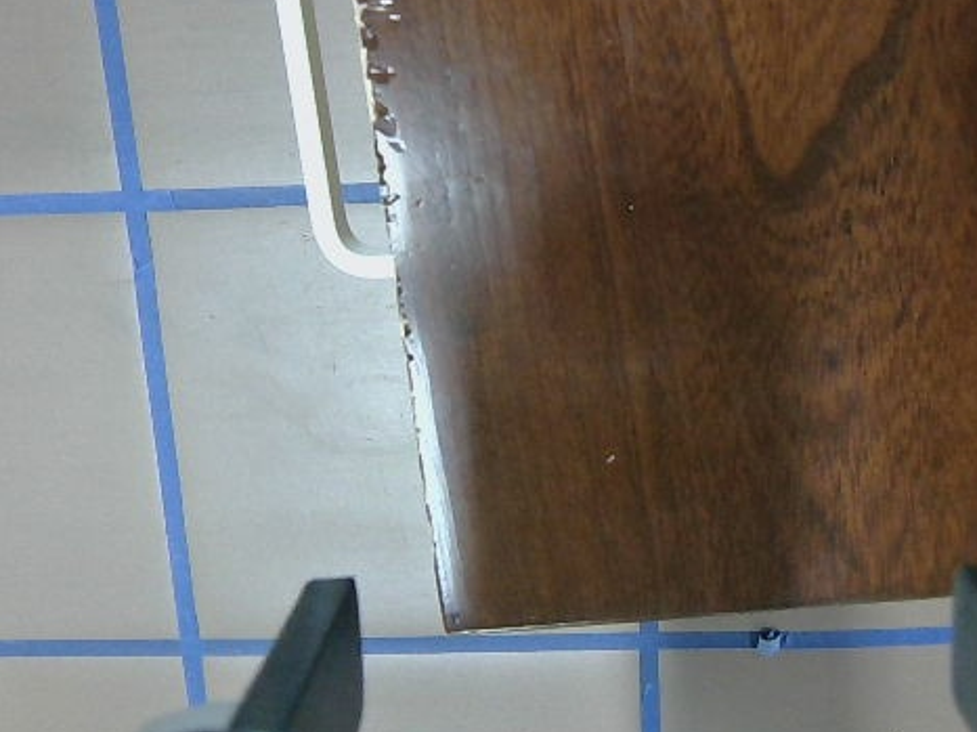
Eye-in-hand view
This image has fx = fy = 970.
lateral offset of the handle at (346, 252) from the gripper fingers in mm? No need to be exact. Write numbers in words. eighty-four millimetres to the left
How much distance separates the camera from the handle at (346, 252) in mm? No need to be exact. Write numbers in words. three hundred two millimetres
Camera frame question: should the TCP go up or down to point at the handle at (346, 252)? up
